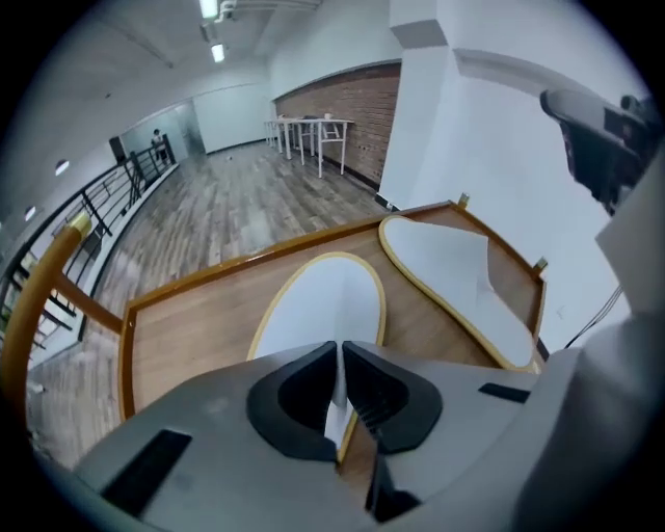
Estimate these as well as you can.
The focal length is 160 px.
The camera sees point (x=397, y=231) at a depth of twenty-one centimetres.
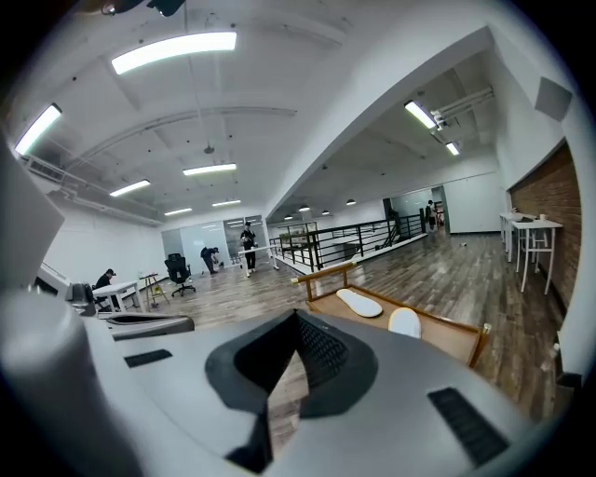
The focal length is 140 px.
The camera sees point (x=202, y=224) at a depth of five hundred sixty-three centimetres.
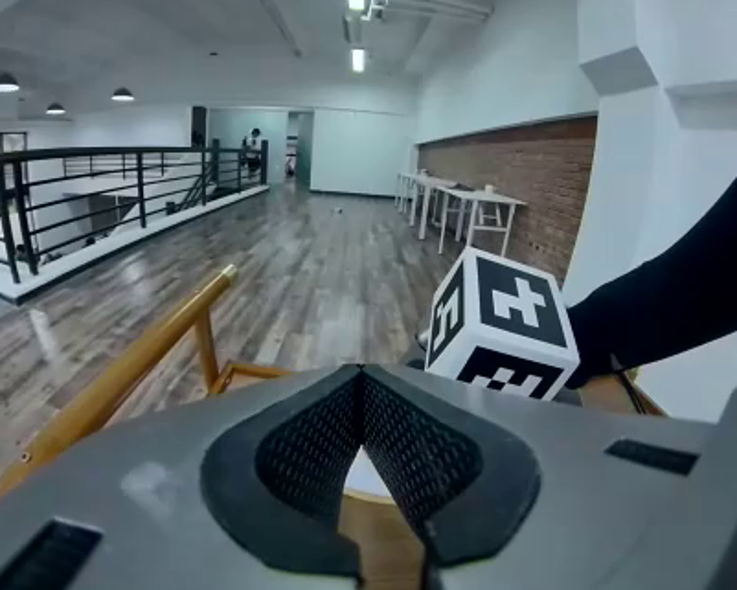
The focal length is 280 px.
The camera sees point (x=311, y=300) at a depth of one hundred ninety centimetres.
